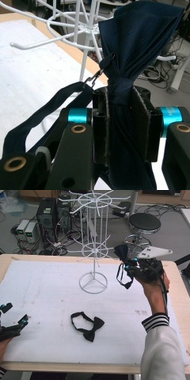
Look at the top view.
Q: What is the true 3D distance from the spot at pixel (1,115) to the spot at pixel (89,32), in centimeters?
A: About 24.2 centimeters.
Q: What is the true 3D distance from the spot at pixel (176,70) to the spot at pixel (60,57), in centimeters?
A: About 169.5 centimeters.
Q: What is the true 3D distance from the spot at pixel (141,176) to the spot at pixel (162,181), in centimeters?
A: About 26.0 centimeters.
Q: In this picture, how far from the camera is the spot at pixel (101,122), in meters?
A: About 0.078 meters.
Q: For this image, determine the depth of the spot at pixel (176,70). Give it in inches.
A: About 73.3 inches.
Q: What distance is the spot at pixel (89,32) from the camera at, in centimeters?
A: About 20.7 centimeters.
